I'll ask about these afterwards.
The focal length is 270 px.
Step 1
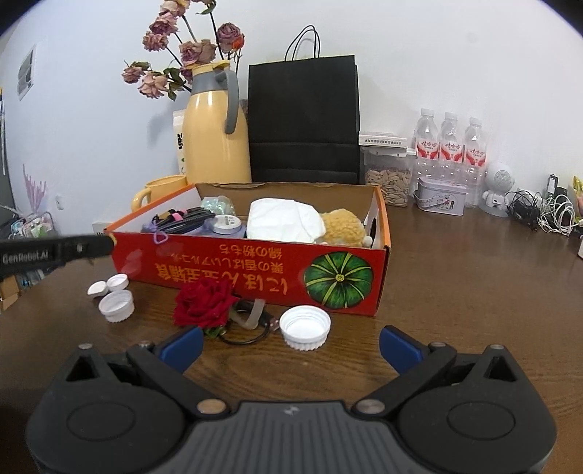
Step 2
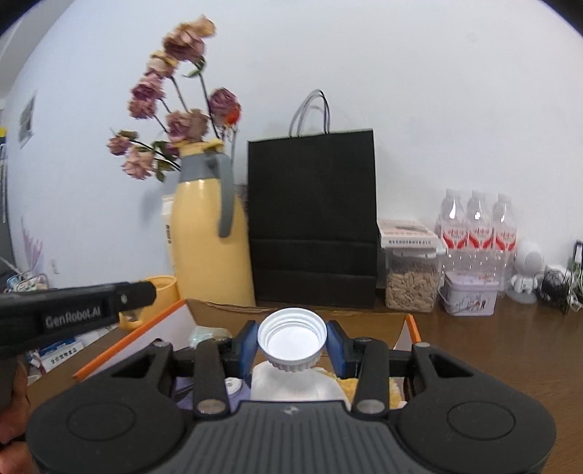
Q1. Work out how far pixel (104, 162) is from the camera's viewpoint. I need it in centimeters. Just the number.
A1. 77.6

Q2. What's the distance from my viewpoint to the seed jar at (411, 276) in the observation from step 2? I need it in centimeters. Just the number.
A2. 44.9

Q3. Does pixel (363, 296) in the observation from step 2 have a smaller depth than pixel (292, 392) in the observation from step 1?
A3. No

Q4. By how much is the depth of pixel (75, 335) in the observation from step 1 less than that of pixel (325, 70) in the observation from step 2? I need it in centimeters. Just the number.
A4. 28.6

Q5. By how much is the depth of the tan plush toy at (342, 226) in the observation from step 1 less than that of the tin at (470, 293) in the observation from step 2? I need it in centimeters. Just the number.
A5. 10.5

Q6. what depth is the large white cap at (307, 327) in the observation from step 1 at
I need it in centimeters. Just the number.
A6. 21.2

